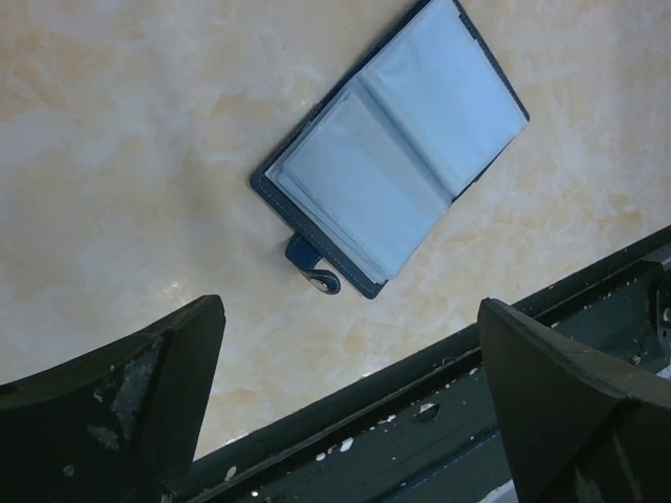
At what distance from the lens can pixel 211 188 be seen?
226mm

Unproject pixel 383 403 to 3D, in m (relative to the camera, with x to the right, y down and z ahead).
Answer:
(0.032, 0.103, 0.305)

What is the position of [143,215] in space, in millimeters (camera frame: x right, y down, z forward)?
(-91, -17, 216)

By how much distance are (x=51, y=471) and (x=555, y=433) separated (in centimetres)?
9.0

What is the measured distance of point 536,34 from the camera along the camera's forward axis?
291 millimetres

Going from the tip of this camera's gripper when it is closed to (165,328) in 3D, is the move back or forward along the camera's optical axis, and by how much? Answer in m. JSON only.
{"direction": "back", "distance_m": 0.038}

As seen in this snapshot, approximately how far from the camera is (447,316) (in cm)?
30.9

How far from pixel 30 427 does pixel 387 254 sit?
21.6 centimetres

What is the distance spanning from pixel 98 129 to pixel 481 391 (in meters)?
0.30

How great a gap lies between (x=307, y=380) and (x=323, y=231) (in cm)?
9.3

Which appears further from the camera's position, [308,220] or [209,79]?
[308,220]

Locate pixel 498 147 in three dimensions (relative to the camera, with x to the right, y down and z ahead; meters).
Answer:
(0.101, -0.064, 0.277)

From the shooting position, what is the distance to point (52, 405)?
0.07 meters

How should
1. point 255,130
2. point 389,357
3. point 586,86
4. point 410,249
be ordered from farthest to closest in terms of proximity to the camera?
point 586,86 > point 389,357 > point 410,249 > point 255,130

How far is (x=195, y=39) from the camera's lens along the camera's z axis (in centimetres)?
20.9

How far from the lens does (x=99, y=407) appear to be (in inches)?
3.06

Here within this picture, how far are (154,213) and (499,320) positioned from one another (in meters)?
0.17

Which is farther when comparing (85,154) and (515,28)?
(515,28)

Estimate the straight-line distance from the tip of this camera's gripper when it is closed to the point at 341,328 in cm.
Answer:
12.9

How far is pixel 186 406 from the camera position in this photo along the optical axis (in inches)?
4.62

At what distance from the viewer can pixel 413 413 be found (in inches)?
12.32

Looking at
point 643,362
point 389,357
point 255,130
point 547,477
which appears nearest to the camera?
point 547,477

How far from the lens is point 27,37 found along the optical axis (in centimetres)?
18.4

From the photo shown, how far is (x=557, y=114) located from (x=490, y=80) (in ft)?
0.28

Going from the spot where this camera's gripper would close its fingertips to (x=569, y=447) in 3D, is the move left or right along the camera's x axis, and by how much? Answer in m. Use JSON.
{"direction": "right", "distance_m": 0.041}

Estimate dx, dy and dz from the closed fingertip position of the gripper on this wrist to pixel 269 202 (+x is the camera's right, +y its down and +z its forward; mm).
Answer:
(-38, -45, 87)

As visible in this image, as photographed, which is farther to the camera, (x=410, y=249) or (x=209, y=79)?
(x=410, y=249)
